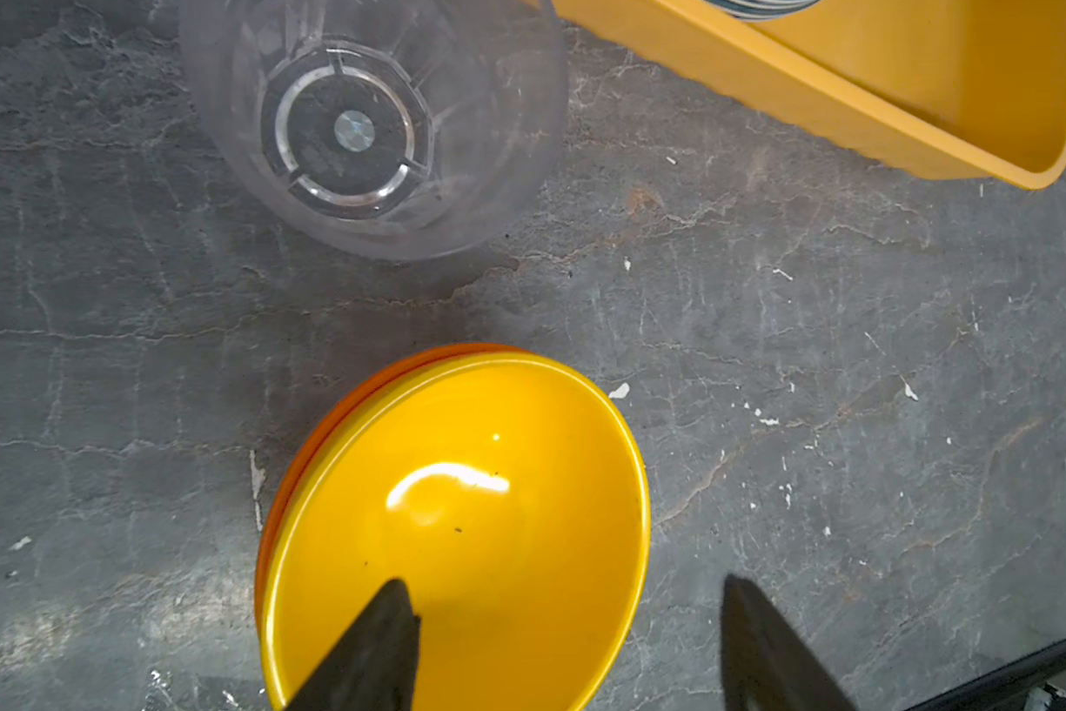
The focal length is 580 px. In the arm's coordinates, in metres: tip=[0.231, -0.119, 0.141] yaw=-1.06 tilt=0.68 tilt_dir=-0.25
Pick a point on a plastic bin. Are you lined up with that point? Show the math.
Plastic bin: pixel (782, 73)
Where the gripper would land, going straight down: (401, 442)
Error right in the image ≈ 0.128 m
Error up in the image ≈ 0.120 m
Image right, in the arm's axes = (cos(yaw), sin(yaw)) = (cos(-1.06), sin(-1.06)) = (0.489, -0.872)
Image up, in the arm's axes = (-sin(yaw), cos(yaw)) = (0.872, 0.489)
Move = error right × image right + error up × image up = 0.128 × (0.489, -0.872) + 0.120 × (0.872, 0.489) = (0.167, -0.053) m
Goal = tip + move = (0.231, -0.119) + (0.167, -0.053) = (0.398, -0.172) m
Distance to move = √(0.167² + (-0.053)²) = 0.175 m
Lined up (within 0.02 m)? 0.175 ≥ 0.02, so no
